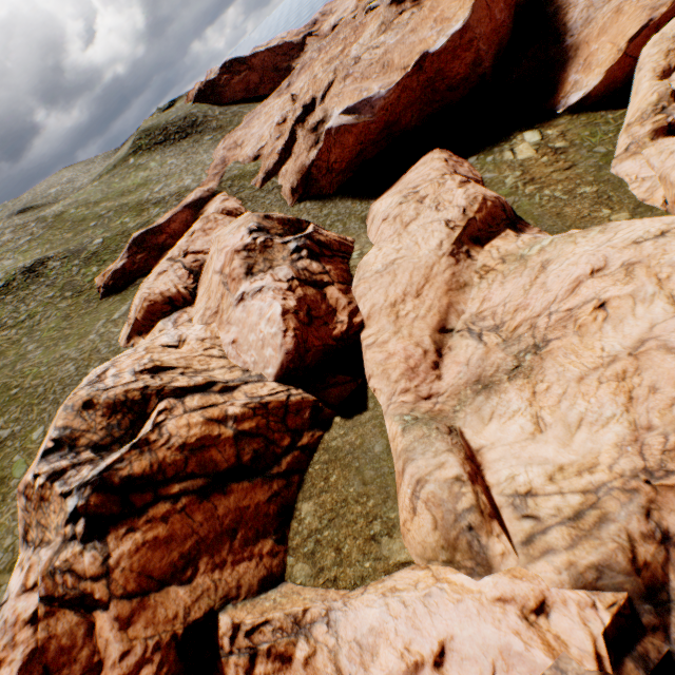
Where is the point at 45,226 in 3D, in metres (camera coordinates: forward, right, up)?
(49.53, -42.80, 16.33)

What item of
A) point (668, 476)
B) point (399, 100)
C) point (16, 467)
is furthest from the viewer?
point (399, 100)

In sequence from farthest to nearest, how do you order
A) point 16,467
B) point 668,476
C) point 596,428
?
point 16,467 → point 596,428 → point 668,476

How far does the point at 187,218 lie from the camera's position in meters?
37.9

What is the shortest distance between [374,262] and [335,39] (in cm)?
5229

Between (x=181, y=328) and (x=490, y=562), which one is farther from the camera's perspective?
(x=181, y=328)

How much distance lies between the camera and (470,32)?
31531 mm

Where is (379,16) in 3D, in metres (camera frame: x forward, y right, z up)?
(49.50, 6.11, 47.10)

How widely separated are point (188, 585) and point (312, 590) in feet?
16.2

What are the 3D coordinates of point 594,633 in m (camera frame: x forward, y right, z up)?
(9.35, 7.12, -8.20)

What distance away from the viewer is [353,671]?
1145 centimetres

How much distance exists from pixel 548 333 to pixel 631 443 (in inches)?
198

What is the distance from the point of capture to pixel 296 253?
75.1ft

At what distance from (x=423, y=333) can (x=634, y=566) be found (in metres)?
11.9

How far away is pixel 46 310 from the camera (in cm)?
3559

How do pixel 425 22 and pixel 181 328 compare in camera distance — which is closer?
pixel 181 328

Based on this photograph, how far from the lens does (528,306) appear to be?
1608cm

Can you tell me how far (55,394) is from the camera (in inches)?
1022

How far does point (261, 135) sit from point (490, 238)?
38.1 m

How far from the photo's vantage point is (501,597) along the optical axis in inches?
416

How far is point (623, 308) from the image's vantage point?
506 inches

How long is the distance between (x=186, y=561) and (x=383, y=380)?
12.1 m

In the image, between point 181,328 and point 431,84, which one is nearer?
point 181,328
